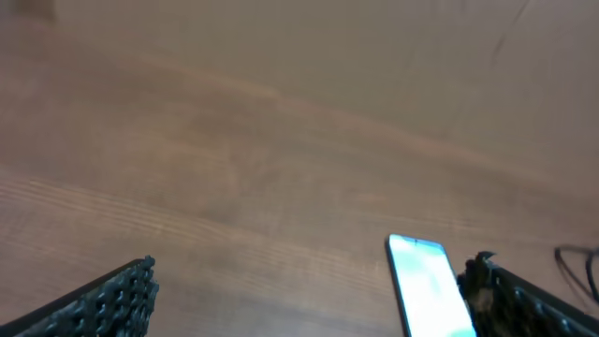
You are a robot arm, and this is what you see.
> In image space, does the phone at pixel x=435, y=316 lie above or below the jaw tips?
Below.
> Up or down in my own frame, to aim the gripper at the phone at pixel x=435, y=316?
Down.
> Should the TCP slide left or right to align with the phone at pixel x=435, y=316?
Right.
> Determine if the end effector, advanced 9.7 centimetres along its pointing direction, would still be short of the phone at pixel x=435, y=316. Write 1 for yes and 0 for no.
1
